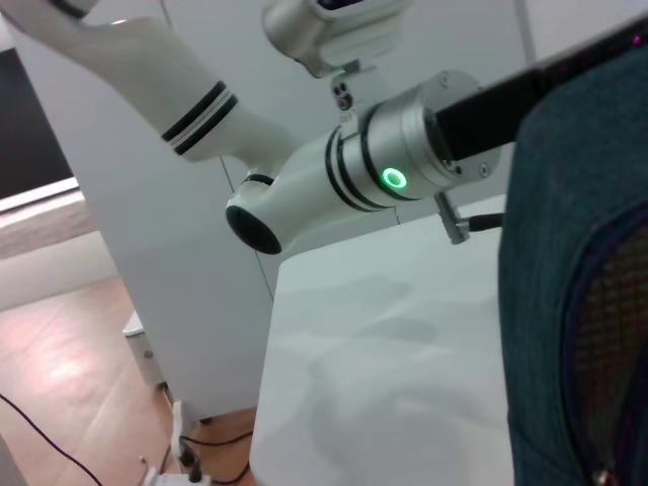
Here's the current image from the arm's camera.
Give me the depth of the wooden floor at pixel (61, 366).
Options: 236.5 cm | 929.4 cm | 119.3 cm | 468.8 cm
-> 236.5 cm
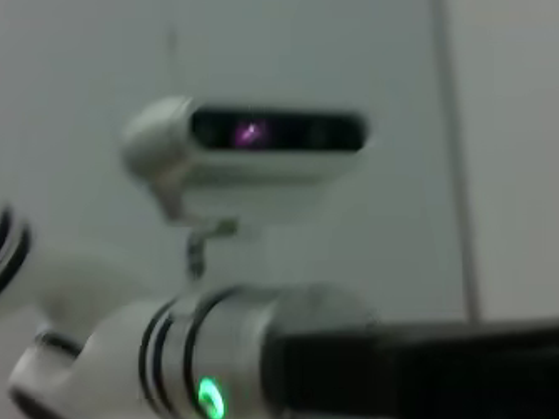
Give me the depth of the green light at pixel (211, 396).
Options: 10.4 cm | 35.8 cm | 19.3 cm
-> 35.8 cm
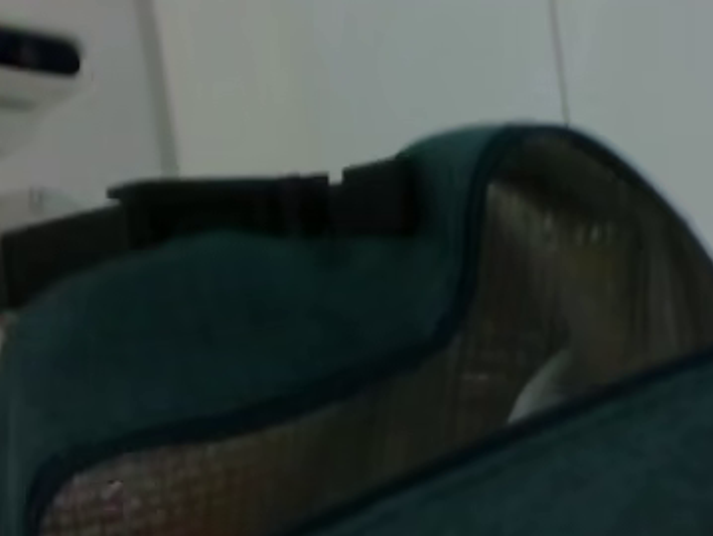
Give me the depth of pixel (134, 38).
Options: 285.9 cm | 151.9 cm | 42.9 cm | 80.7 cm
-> 151.9 cm
